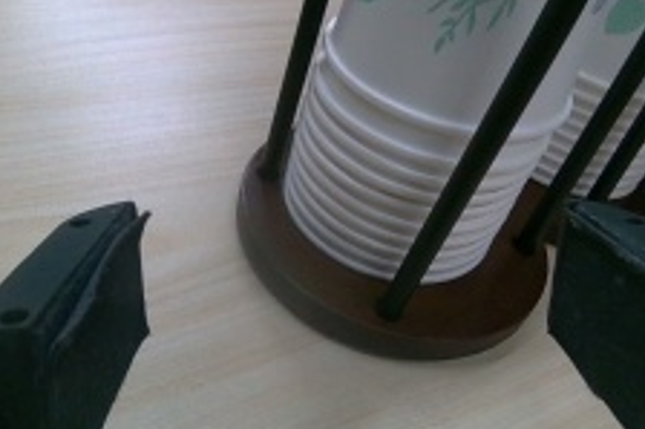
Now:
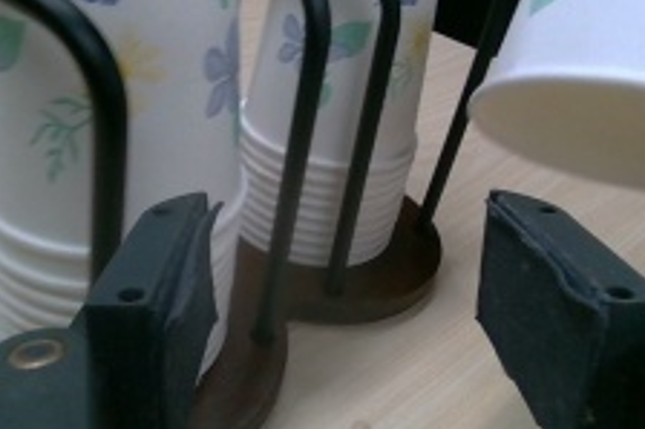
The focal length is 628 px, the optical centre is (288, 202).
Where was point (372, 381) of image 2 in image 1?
hidden
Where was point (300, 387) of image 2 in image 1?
hidden
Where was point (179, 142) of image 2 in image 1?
hidden
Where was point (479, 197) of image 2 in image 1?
out of view
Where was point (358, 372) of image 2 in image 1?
hidden
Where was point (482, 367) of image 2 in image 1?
out of view
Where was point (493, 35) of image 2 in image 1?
out of view
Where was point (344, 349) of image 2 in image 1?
hidden
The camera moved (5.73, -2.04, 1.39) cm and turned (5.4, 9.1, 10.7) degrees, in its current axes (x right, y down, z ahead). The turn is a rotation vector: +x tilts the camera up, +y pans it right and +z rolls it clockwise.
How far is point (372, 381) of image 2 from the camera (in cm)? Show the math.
Match in image 1: hidden, so can't triangulate
Estimated depth: about 21.6 cm
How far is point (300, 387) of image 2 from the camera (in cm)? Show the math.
Match in image 1: hidden, so can't triangulate
Estimated depth: about 20.9 cm
